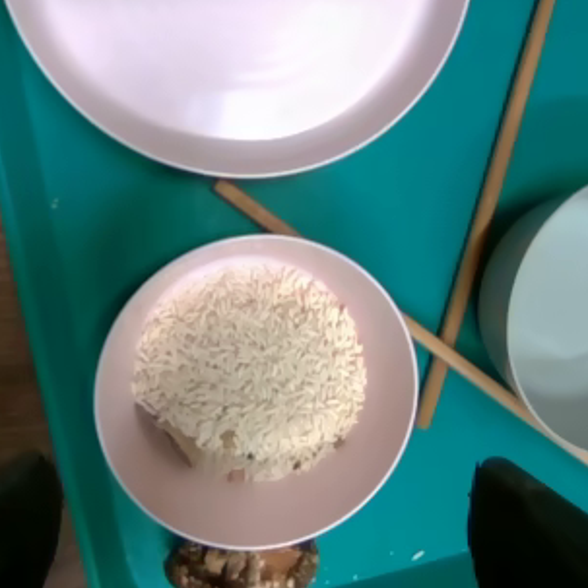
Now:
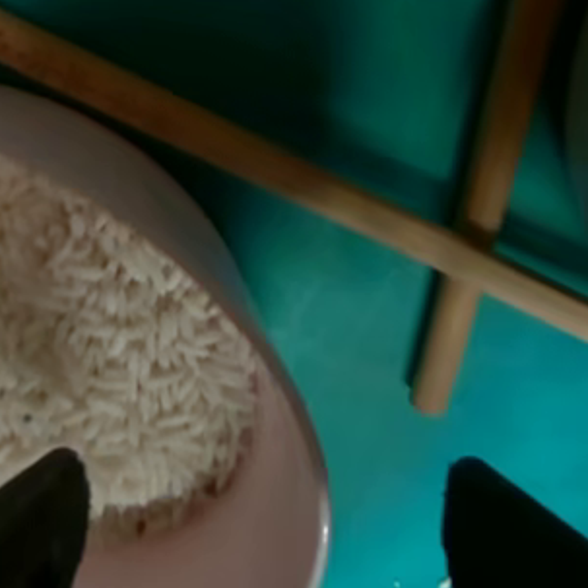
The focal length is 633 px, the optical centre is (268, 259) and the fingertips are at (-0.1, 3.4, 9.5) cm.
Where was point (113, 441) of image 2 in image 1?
[308, 407]
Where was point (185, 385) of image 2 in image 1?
[338, 386]
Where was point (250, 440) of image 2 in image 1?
[360, 416]
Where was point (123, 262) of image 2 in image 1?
[324, 332]
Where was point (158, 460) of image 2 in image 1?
[322, 420]
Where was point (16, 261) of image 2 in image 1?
[287, 325]
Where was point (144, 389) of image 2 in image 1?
[324, 385]
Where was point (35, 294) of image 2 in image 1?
[292, 338]
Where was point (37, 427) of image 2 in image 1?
[280, 396]
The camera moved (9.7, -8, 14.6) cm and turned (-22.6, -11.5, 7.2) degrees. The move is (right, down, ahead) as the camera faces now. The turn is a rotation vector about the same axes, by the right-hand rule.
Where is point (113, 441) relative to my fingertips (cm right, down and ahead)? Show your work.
Match in image 1: (308, 407)
Lens distortion: small
With the camera's turn undone = (308, 407) rotated by (22.6, 11.5, -7.2) degrees = (442, 140)
Disparity in x = 442 - 113 = 329 px
Pixels from centre = 442 - 268 = 174 px
Depth = (focal length * move right - pixels from centre * move ahead) / disparity = (633 * 9.7 - 174 * 14.6) / 329 = (6140.1 - 2540.4) / 329 = 3599.7 / 329 = 10.9 cm
Right of the camera = (x - centre x) * depth / focal length = (113 - 268) * 10.9 / 633 = -2.7 cm
Down from the camera = (y - centre y) * depth / focal length = (441 - 259) * 10.9 / 633 = 3.1 cm
From the fingertips = (right, down, depth) - fingertips = (-2.7, 3.1, 10.9) - (-0.1, 3.4, 9.5) = (-2.6, -0.3, 1.4) cm
Between the fingers? maybe
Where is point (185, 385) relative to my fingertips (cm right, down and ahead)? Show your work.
Match in image 1: (338, 386)
Lens distortion: small
With the camera's turn undone = (338, 386) rotated by (22.6, 11.5, -7.2) degrees = (473, 114)
Disparity in x = 473 - 185 = 288 px
Pixels from centre = 473 - 268 = 205 px
Depth = (focal length * move right - pixels from centre * move ahead) / disparity = (633 * 9.7 - 205 * 14.6) / 288 = (6140.1 - 2993) / 288 = 3147.1 / 288 = 10.9 cm
Right of the camera = (x - centre x) * depth / focal length = (185 - 268) * 10.9 / 633 = -1.4 cm
Down from the camera = (y - centre y) * depth / focal length = (385 - 259) * 10.9 / 633 = 2.2 cm
From the fingertips = (right, down, depth) - fingertips = (-1.4, 2.2, 10.9) - (-0.1, 3.4, 9.5) = (-1.3, -1.2, 1.4) cm
Between the fingers? no
